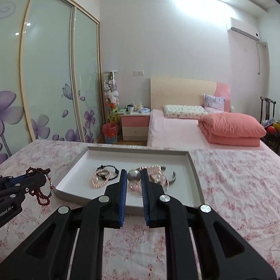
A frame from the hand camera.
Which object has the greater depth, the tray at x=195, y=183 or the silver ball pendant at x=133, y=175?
the tray

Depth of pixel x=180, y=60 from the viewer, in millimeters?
about 1891 millimeters

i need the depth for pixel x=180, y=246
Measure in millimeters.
about 42 millimeters

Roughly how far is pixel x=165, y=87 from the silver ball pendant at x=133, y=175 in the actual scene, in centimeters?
about 217.8 centimeters

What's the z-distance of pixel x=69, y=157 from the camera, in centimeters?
about 42.0 centimeters

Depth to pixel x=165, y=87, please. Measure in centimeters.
about 205.7 centimeters

